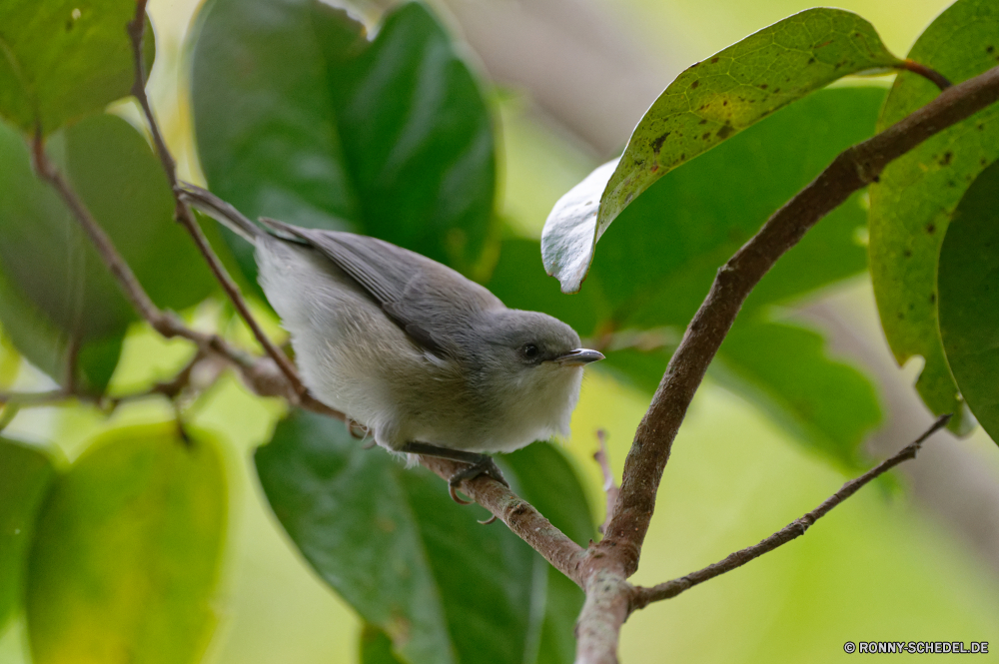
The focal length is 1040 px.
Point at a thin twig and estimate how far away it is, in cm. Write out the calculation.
Position in the image: (780, 534)
Edges: (630, 609), (948, 420)
Size in the image = √((948 − 630)² + (609 − 420)²) = 370 px
True size ≈ 7.2 cm
Distance from the camera = focal length × true size / size in the image = 1040 × 7.2 / 370 = 20.2 cm
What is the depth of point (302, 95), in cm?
34.2
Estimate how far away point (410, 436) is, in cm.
32.1
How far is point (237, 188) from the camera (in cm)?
33.6
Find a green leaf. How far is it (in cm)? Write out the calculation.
Position in the image: (709, 119)
Edges: (541, 245), (853, 14)
Size in the image = √((853 − 541)² + (245 − 14)²) = 388 px
True size ≈ 8.5 cm
Distance from the camera = focal length × true size / size in the image = 1040 × 8.5 / 388 = 22.8 cm
